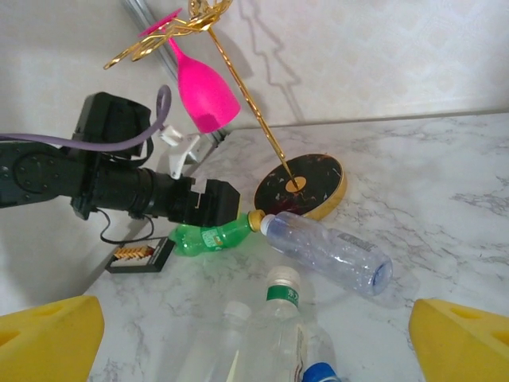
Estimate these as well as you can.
If a gripper meant to grasp the rightmost of the green bottle at x=193, y=240 or the blue cap at x=320, y=370 in the image slipped onto the other one, which did it end up grasping?

The green bottle

A rangefinder aimed at the green bottle at x=193, y=240 accidentally measured the blue cap at x=320, y=370 instead. Is the resulting reading for the green bottle at x=193, y=240 too low or too high?

Too low

Which way would a fan aimed from the green bottle at x=193, y=240 at the blue cap at x=320, y=370 push the air, left or right as seen by the camera?

Right

To focus on the green bottle at x=193, y=240 instead of the blue cap at x=320, y=370, should a photographer set the lens farther or nearer?

Farther

If the picture loses rows of pixels from its top, does the green bottle at x=193, y=240 outlast the blue cap at x=320, y=370?

No

